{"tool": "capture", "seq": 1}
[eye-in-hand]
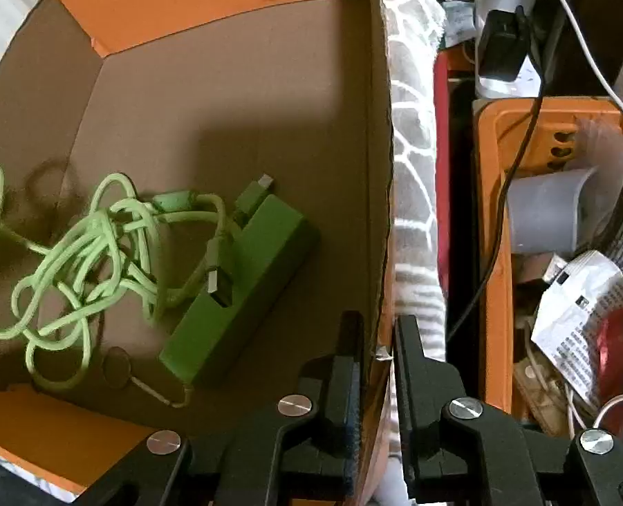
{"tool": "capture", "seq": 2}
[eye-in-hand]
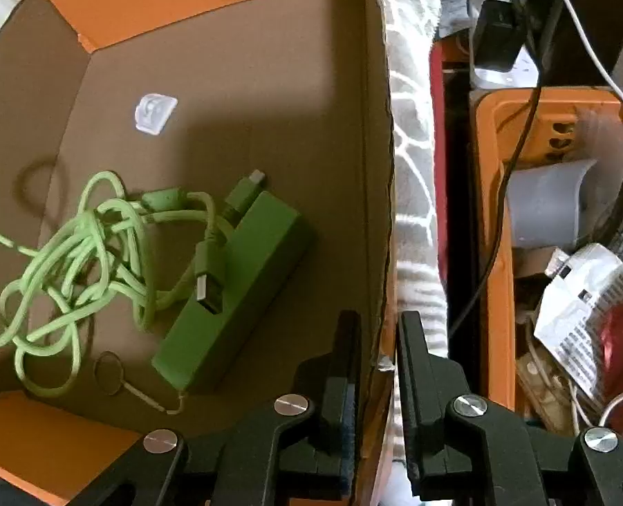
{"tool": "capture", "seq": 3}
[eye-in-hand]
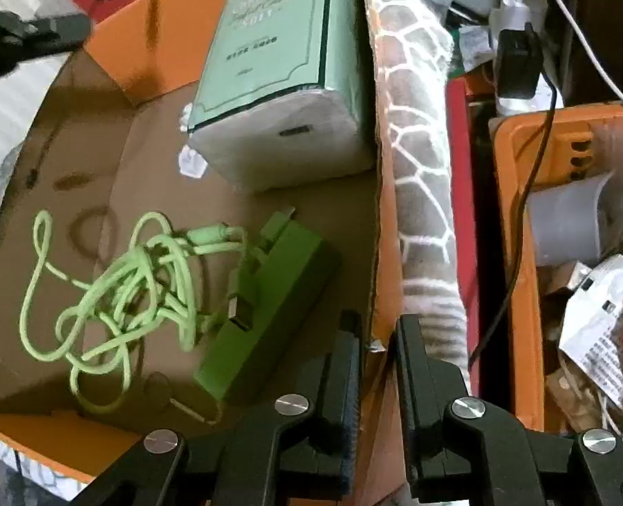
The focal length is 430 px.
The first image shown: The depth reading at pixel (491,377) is 231 mm.
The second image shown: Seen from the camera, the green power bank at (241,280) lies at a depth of 179 mm.
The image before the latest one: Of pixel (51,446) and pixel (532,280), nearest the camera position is pixel (51,446).
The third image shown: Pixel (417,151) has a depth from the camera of 226 mm.
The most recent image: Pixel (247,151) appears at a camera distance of 212 mm.
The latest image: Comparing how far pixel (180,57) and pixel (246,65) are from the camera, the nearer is pixel (246,65).
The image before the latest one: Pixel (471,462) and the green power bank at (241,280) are 128 mm apart.
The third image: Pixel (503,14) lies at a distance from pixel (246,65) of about 351 mm.
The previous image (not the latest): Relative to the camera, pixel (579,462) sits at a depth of 60 mm.
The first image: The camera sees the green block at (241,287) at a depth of 188 mm.
